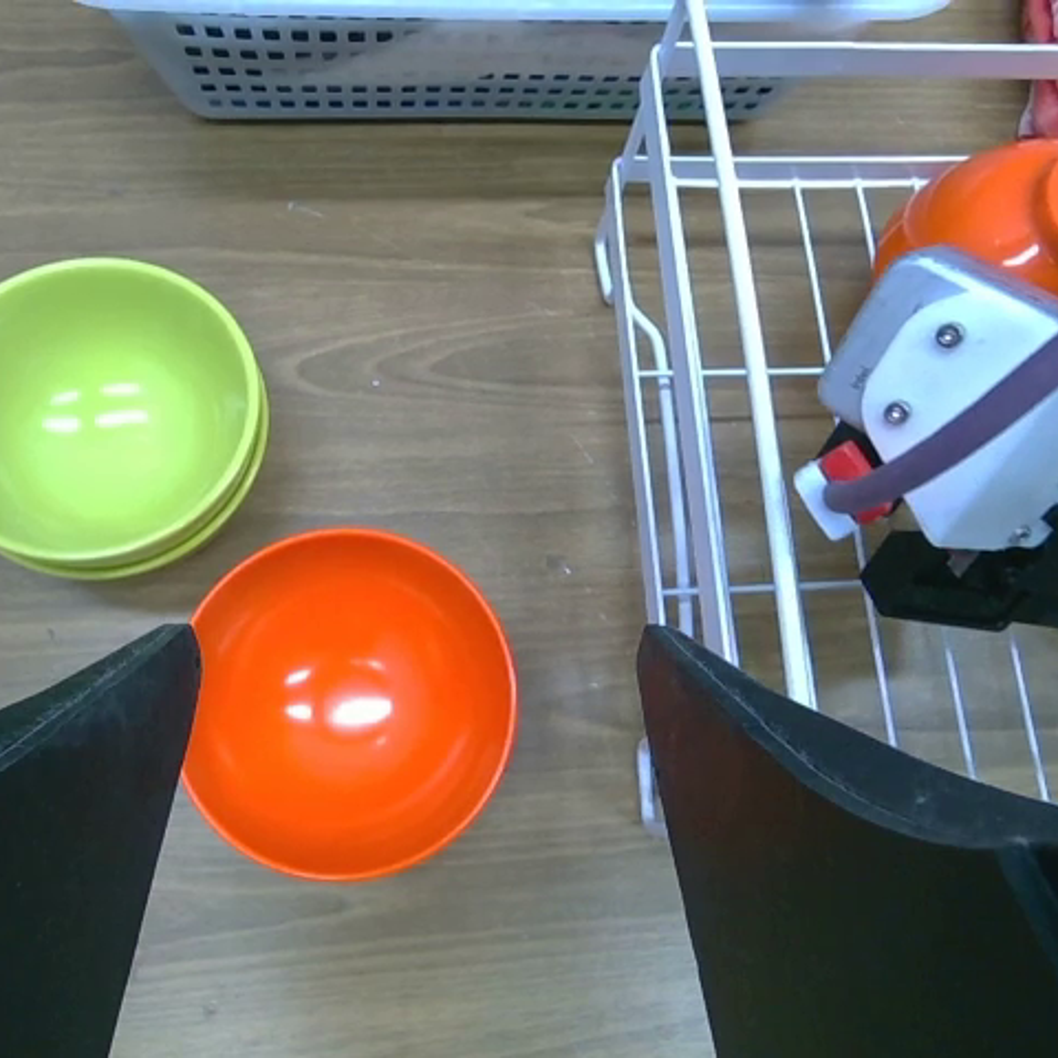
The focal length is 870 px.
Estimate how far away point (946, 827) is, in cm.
6.5
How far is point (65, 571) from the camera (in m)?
0.281
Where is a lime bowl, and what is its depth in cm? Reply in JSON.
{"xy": [87, 402], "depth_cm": 31.6}
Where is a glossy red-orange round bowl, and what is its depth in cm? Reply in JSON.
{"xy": [355, 704], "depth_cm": 30.9}
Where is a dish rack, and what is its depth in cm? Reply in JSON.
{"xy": [1032, 710], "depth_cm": 35.0}
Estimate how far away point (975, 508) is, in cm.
20.3
